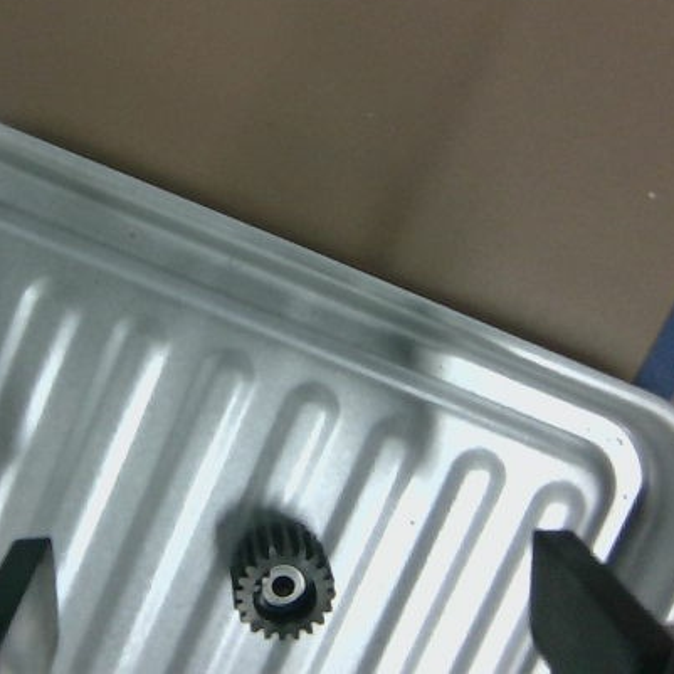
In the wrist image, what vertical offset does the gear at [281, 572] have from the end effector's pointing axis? down 0.6 cm
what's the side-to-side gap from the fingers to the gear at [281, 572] left 0.1 cm
